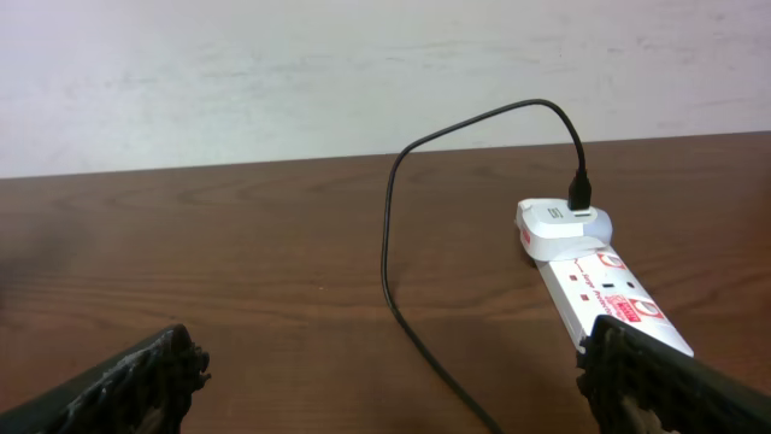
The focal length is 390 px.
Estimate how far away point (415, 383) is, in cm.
26.7
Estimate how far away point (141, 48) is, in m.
0.55
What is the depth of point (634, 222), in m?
0.40
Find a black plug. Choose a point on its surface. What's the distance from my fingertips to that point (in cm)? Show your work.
Where the fingertips would meet: at (381, 358), depth ~ 9.5 cm
Black plug: at (580, 192), depth ~ 32.6 cm
Ahead = object depth - fingertip depth = 32.6 - 9.5 = 23.1 cm
Right of the fingertips ~ 16.6 cm
Down from the fingertips ~ -5.4 cm
Distance = sqrt(ahead**2 + right**2 + down**2) = sqrt(23.1**2 + 16.6**2 + (-5.4)**2) = 29.0 cm
